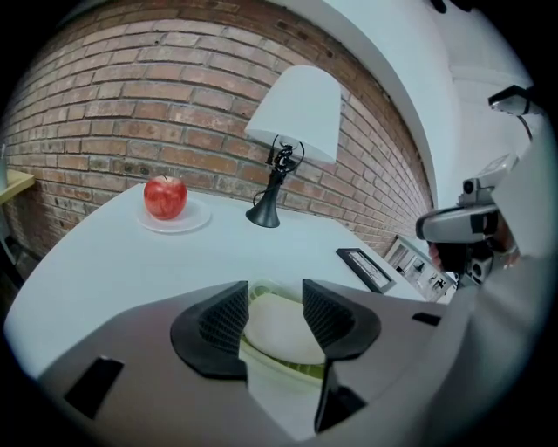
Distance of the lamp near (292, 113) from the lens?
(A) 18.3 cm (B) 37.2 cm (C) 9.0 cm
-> (A)
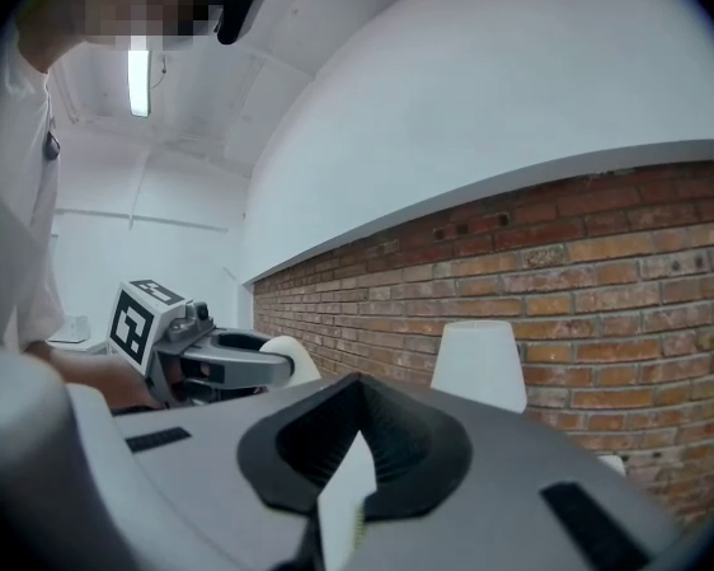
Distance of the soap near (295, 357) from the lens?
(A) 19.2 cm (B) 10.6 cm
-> (A)
